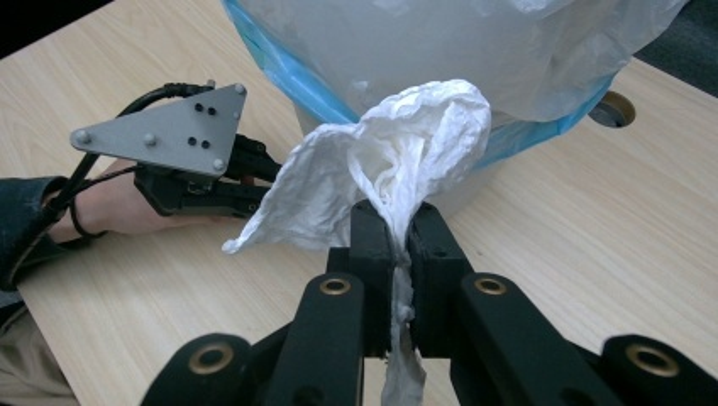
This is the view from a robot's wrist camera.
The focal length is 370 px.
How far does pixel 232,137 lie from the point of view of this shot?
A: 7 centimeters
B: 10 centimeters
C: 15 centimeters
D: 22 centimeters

D

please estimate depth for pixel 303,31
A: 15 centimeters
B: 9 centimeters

A

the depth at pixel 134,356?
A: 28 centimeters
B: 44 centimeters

A

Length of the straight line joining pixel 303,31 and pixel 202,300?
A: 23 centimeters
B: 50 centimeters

A

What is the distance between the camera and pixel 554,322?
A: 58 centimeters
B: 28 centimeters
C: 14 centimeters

B

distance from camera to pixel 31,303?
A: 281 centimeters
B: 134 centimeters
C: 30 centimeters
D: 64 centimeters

C

